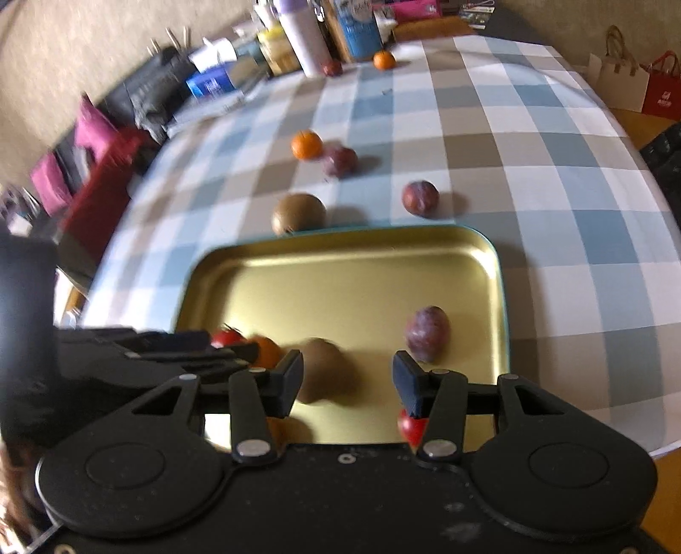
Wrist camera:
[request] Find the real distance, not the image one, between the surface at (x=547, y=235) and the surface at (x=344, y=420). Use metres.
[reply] roughly 0.245 m
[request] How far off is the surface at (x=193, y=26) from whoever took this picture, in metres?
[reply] roughly 1.249 m
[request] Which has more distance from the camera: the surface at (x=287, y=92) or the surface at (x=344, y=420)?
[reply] the surface at (x=287, y=92)
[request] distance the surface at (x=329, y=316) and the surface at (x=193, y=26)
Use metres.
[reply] roughly 2.006 m
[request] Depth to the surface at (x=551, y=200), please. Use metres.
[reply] roughly 0.269 m
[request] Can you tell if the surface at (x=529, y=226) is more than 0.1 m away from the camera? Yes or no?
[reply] yes
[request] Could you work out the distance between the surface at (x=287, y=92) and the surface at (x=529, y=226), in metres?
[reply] roughly 0.515 m
